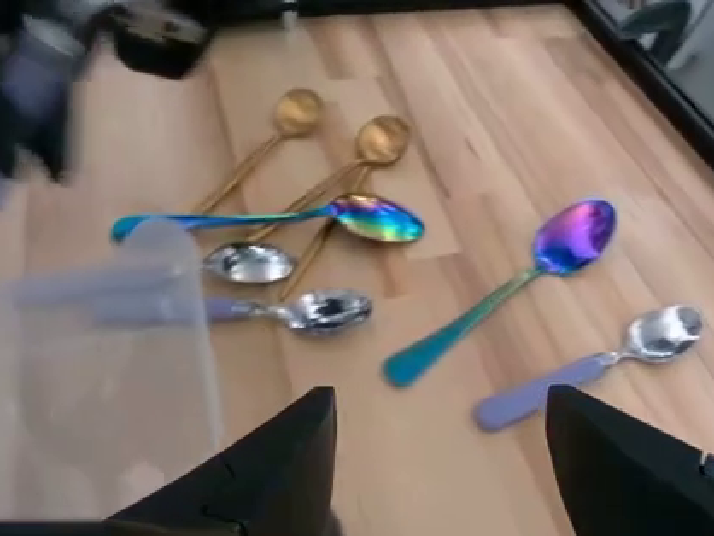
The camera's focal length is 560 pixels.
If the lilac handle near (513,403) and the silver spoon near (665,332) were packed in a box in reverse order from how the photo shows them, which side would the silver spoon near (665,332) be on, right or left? Left.
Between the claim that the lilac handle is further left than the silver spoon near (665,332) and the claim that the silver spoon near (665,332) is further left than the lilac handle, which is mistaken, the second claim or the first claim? The second claim.
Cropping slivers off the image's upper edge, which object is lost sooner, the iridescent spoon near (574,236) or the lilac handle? The iridescent spoon.
